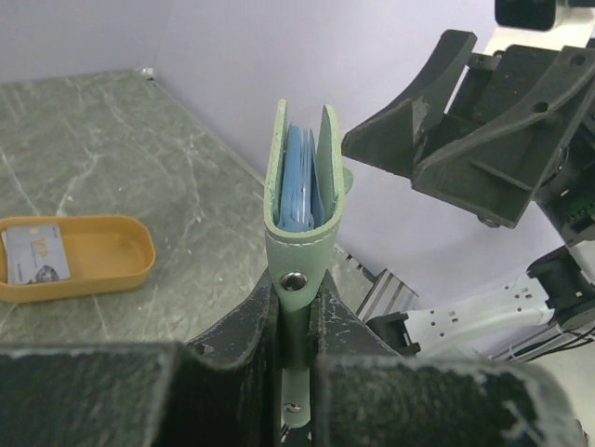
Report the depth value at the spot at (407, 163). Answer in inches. 10.0in
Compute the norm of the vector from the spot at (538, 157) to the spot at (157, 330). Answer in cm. 49.7cm
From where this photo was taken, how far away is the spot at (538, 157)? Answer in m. 0.209m
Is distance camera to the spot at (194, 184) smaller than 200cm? yes
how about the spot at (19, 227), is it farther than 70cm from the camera no
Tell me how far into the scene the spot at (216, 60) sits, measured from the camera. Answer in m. 0.868m
